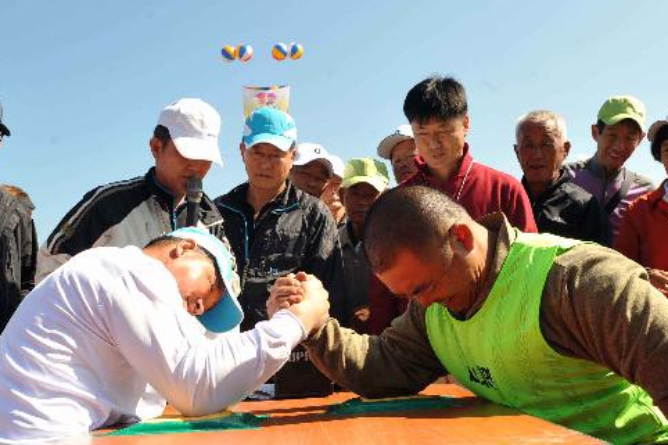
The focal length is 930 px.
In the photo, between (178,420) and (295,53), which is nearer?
(178,420)

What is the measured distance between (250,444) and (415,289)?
0.65 m

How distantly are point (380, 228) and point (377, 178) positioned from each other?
10.3ft

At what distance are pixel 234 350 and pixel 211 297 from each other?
27cm

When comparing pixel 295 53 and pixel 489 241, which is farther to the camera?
pixel 295 53

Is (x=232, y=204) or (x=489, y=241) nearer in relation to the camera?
(x=489, y=241)

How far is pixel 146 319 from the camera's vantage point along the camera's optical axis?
2281mm

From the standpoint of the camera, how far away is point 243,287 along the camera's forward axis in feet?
13.7

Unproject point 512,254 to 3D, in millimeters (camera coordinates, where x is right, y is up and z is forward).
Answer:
(454, -83, 2405)

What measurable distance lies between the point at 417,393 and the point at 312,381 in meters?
1.06

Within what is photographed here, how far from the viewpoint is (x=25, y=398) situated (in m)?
2.22

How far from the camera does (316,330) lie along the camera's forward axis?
2840 millimetres

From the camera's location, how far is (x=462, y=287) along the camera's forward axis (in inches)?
93.0

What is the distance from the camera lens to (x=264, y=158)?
4324 millimetres

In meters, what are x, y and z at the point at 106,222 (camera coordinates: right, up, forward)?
(-0.98, 0.00, 3.95)

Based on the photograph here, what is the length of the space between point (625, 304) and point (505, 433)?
1.45 feet

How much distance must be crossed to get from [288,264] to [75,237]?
37.6 inches

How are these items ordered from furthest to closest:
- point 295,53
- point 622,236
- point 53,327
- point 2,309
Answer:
point 295,53 → point 622,236 → point 2,309 → point 53,327

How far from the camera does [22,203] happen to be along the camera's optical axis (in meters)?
4.47

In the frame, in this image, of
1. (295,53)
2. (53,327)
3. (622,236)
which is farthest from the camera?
(295,53)

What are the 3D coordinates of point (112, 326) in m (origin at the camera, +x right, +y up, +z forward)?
(-0.55, -0.26, 2.30)

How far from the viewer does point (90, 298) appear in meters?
2.30

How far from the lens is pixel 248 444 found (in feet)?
6.37
